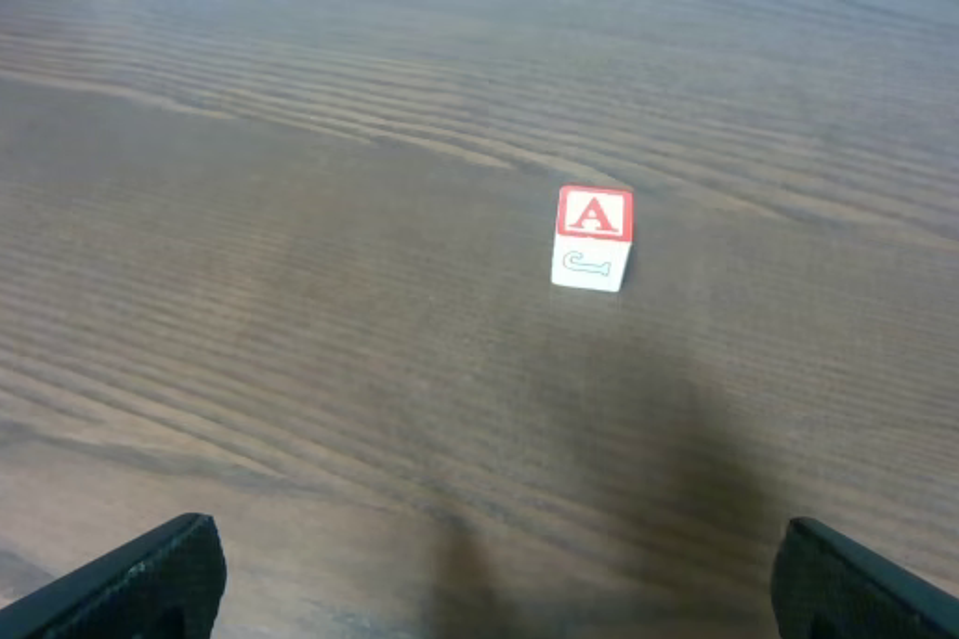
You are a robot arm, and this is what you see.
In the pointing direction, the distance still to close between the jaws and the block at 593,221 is 16.4 cm.
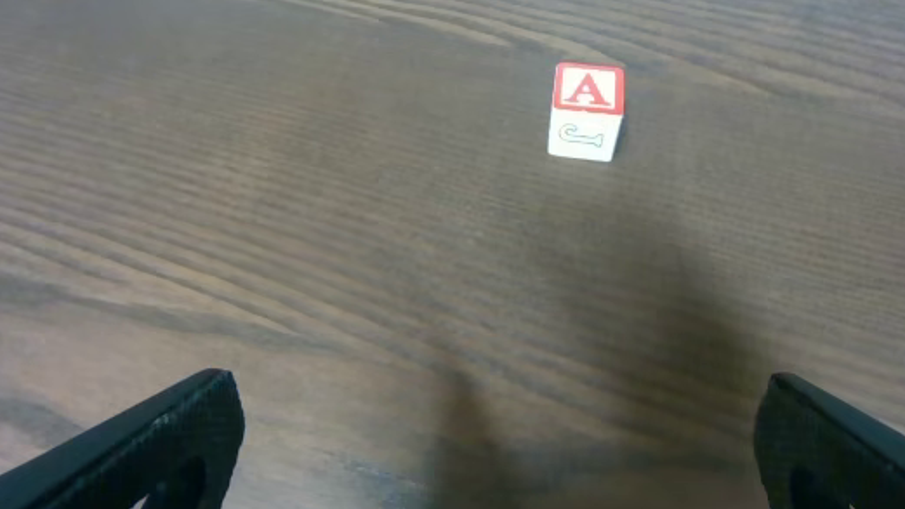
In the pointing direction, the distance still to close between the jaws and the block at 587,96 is 16.4 cm.
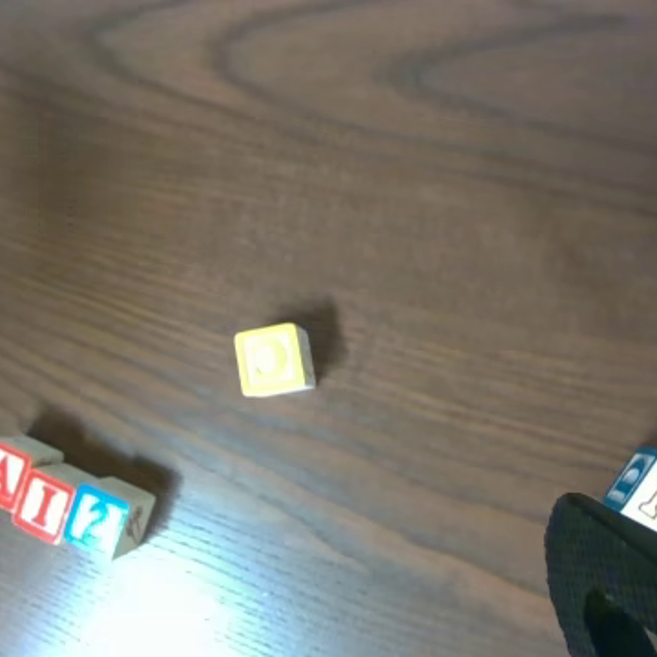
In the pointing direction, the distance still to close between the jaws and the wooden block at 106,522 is 14.7 cm.
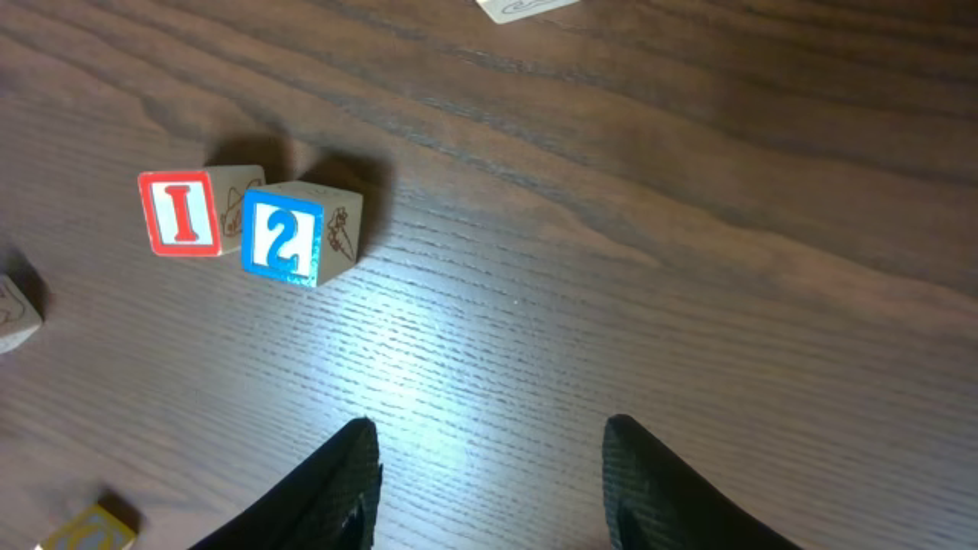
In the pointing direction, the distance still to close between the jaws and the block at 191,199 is 9.2 cm.
